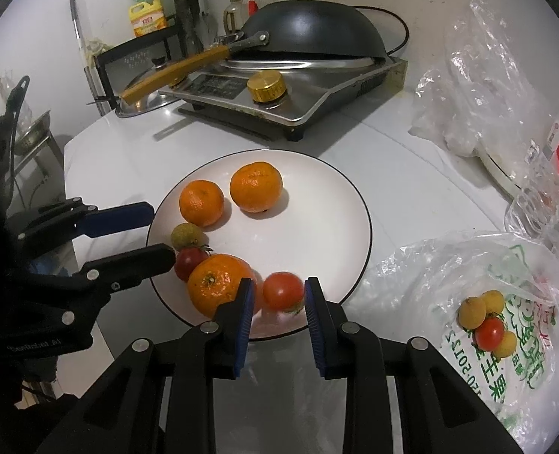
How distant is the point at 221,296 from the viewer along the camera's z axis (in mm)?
125

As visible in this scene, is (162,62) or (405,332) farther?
(162,62)

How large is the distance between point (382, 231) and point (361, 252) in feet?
0.197

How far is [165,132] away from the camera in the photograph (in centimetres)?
34.2

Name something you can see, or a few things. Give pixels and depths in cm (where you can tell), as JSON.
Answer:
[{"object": "small greenish fruit", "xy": [185, 235], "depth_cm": 16.9}, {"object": "small dark red tomato", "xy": [190, 259], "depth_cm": 15.4}, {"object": "white plate", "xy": [320, 210], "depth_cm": 19.8}, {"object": "biggest orange", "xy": [218, 282], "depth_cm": 12.8}, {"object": "clear plastic bag", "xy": [451, 270]}]

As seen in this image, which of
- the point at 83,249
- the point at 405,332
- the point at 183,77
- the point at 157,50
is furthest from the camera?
the point at 157,50

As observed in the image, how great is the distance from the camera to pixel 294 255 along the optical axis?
0.586 ft

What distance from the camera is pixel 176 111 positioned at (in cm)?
39.6

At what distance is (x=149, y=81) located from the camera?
23.6 centimetres

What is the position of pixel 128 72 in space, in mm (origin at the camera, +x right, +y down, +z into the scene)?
(-696, -704, 706)

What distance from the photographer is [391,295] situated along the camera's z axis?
0.152 m

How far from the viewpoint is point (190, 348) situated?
2.63 inches

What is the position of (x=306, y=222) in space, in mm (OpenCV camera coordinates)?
(23, -4, 196)

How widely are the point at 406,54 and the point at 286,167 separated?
479mm

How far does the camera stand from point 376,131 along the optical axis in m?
0.299

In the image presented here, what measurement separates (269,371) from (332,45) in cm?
41.2

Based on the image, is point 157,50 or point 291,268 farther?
point 157,50

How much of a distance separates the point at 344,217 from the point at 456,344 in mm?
146
